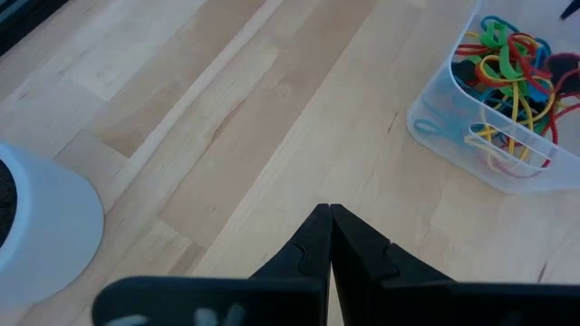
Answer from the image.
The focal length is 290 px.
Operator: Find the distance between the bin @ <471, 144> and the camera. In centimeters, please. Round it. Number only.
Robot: 23
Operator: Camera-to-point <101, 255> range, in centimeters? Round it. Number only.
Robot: 21
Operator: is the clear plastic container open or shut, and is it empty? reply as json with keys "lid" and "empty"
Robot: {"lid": "open", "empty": false}
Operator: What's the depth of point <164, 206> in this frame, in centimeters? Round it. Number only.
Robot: 22
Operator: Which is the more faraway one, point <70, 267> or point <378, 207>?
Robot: point <378, 207>
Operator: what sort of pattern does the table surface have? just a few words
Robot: light wood grain planks
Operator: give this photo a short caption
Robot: colourful bands in a tub on a table
